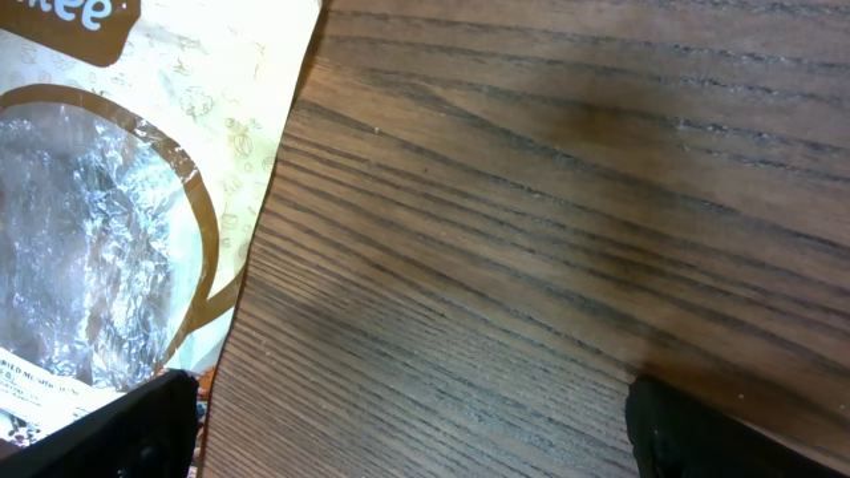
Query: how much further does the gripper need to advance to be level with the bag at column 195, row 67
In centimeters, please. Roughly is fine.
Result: Around 6 centimeters to go.
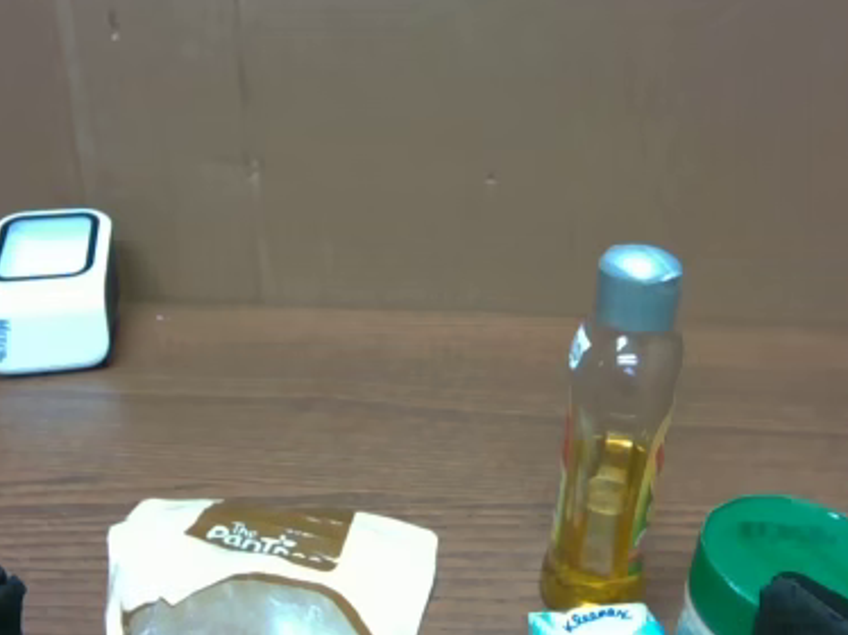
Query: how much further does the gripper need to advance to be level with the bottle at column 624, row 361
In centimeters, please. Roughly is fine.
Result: Around 18 centimeters to go.
